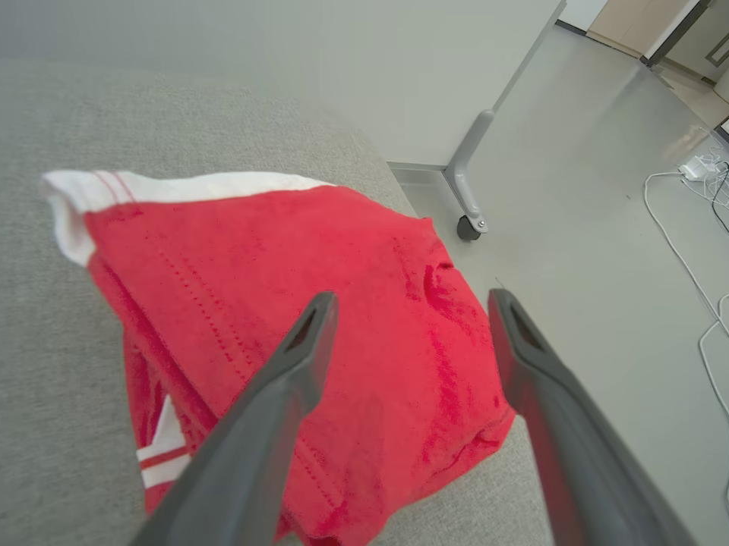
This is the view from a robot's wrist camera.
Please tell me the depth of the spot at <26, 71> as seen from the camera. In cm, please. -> 25.8 cm
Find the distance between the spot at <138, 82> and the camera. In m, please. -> 0.290 m
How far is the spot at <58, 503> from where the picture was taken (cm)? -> 14.4 cm
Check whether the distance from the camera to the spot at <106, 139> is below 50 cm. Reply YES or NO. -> YES
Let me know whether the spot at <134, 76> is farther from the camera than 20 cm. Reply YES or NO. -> YES
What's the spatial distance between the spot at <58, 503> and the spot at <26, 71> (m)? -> 0.273 m
